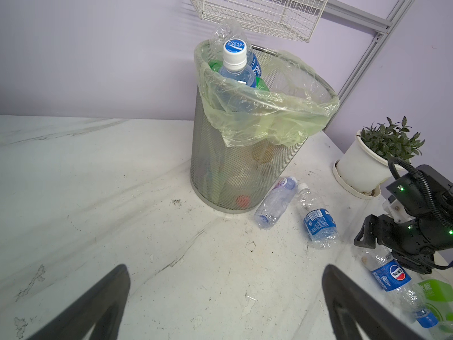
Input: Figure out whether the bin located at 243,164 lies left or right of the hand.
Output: right
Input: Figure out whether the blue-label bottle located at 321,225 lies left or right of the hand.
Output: right
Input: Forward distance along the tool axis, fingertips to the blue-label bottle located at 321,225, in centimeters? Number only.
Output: 27.0
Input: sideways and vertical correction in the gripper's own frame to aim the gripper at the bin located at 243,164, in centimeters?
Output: 3.2 to the right and 6.2 down
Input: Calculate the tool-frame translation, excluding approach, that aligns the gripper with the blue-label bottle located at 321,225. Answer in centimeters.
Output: 21.9 to the right and 22.0 down
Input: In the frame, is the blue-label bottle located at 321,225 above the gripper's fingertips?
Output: yes
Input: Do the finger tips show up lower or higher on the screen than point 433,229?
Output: lower
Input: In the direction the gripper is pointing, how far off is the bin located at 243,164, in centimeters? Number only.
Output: 24.6
